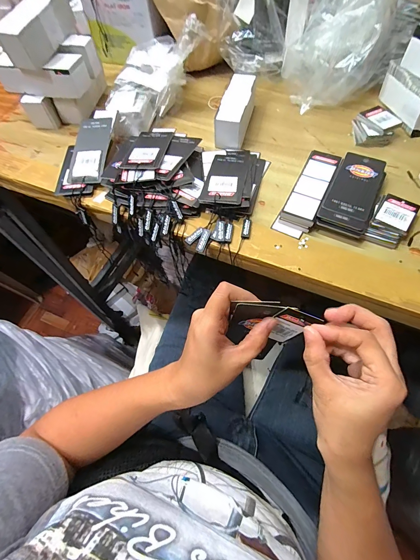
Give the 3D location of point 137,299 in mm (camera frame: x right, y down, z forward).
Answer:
(-285, 75, 1118)

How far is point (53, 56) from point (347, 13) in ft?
1.37

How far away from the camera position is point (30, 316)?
4.169ft

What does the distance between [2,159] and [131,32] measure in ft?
1.06

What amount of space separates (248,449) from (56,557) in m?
0.23

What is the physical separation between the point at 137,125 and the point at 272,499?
51.8 cm

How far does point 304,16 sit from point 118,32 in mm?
329

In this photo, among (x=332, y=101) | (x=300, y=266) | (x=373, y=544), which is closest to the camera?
(x=373, y=544)

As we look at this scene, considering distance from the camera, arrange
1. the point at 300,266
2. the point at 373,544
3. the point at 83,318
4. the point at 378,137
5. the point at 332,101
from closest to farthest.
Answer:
the point at 373,544, the point at 300,266, the point at 378,137, the point at 332,101, the point at 83,318

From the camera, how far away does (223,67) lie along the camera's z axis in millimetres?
523

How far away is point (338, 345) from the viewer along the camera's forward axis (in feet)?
0.82

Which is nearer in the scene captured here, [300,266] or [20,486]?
[20,486]

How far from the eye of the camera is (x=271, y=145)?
423 mm

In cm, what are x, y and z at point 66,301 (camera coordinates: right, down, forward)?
(-63.9, 9.6, 126.7)

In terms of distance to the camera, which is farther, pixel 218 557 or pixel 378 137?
pixel 378 137

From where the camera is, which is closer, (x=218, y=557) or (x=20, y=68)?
(x=218, y=557)

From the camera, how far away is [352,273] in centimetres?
30.6

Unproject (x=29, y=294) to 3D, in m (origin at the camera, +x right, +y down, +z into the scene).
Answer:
(-0.766, 0.061, 1.205)

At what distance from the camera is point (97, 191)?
384 mm

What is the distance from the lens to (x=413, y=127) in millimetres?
404

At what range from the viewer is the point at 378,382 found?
193mm

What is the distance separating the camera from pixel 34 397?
429 millimetres

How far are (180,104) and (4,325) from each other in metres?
0.56
